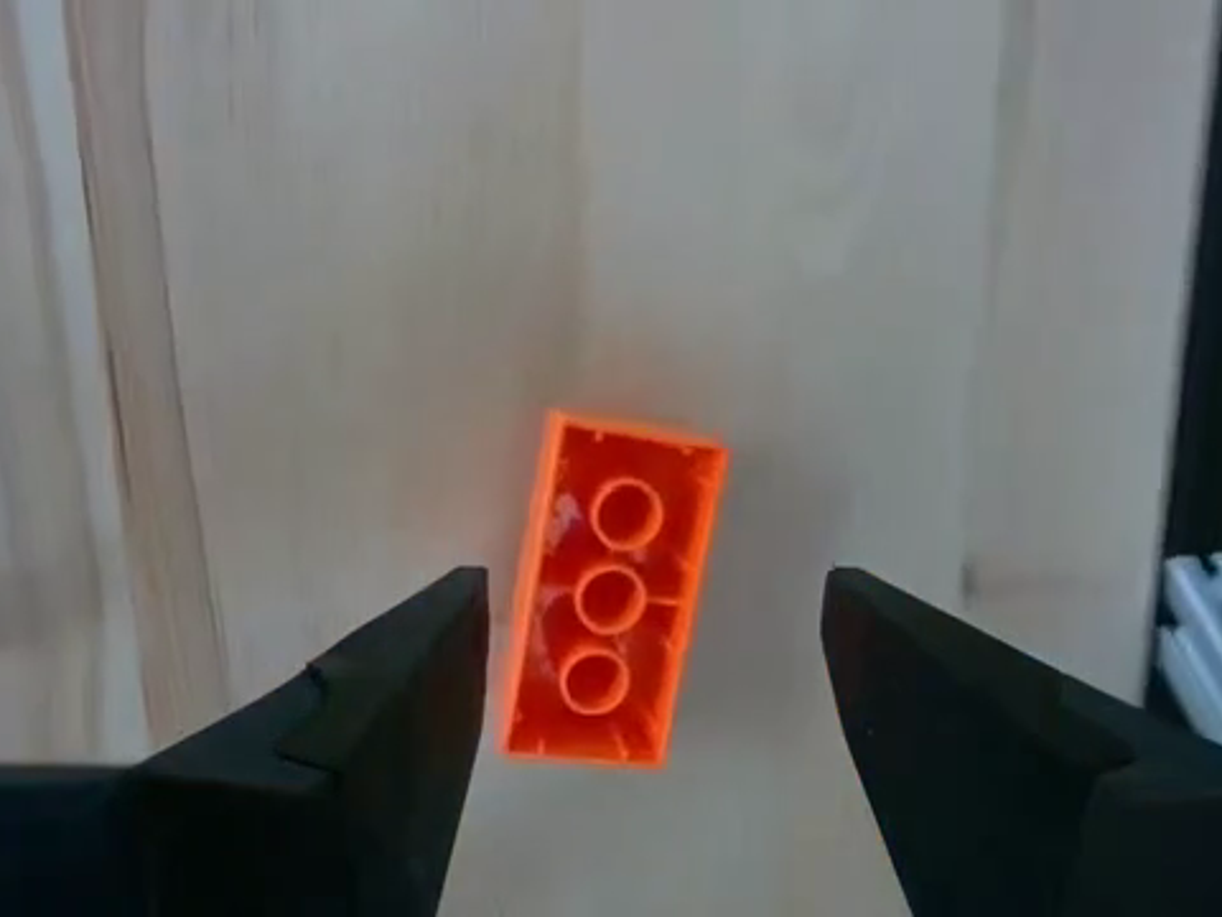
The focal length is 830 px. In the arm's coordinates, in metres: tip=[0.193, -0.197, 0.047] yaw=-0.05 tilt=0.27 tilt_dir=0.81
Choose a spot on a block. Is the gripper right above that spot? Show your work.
Block: pixel (612, 592)
Where the gripper would land: (613, 538)
Error right in the image ≈ 0.000 m
Error up in the image ≈ -0.010 m
Image right, in the arm's axes = (cos(yaw), sin(yaw)) = (cos(-0.05), sin(-0.05)) = (0.999, -0.050)
Image up, in the arm's axes = (-sin(yaw), cos(yaw)) = (0.050, 0.999)
Move = error right · image right + error up · image up = 0.000 · (0.999, -0.050) + (-0.010) · (0.050, 0.999) = (-0.001, -0.010) m
New position = tip + move = (0.193, -0.197) + (-0.001, -0.010) = (0.192, -0.207) m
Distance to move = √((-0.001)² + (-0.010)²) = 0.010 m
Lined up (within 0.02 m)? 0.010 < 0.02, so yes
